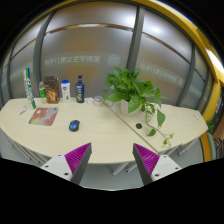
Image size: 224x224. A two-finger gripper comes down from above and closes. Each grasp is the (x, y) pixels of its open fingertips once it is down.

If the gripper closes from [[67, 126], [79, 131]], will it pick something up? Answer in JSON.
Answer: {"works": true}

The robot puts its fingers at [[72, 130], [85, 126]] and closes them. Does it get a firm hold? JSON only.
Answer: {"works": false, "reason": "finger_hits_object"}

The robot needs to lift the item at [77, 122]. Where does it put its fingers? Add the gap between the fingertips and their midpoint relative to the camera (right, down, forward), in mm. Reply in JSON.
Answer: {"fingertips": [[68, 127], [81, 123]], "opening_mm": 90, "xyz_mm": [-235, 88, 510]}

